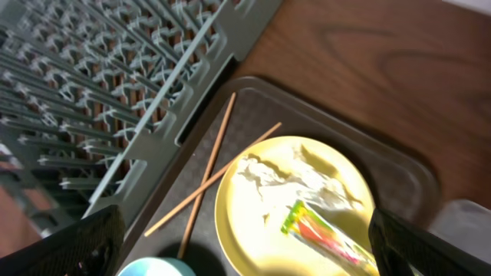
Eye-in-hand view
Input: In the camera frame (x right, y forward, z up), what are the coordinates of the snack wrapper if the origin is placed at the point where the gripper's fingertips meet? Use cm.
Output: (7.3, 19.3, -6.8)
